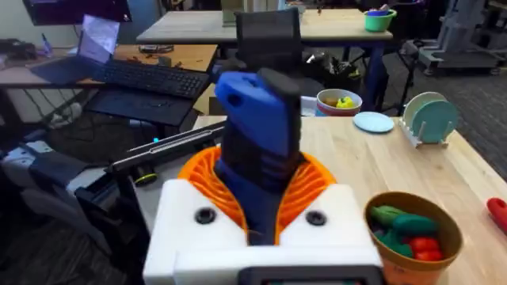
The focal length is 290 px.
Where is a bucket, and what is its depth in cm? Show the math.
Position in the image: (377, 23)
Endpoints: (365, 20), (390, 20)
Apparent size = 390 - 365 = 25 px
True size ~ 17.4 cm
Distance from the camera = focal length * true size / apparent size = 290 * 17.4 / 25 = 201.8 cm
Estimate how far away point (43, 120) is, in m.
2.437
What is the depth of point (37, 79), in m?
1.460
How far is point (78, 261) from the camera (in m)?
1.414
